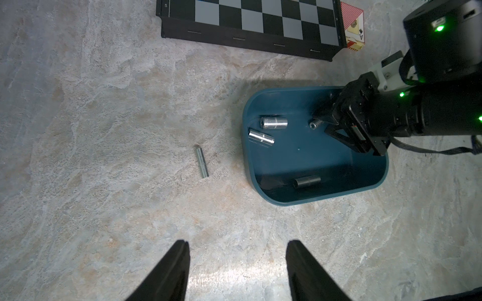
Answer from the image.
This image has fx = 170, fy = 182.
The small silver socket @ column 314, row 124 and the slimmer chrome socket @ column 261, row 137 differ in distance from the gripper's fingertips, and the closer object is the slimmer chrome socket.
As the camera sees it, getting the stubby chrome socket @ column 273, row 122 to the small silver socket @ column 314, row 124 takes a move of 8.3 cm to the right, 0.0 cm down and 2.5 cm forward.
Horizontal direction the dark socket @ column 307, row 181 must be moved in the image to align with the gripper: left.
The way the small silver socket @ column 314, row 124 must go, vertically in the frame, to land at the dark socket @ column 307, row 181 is down.
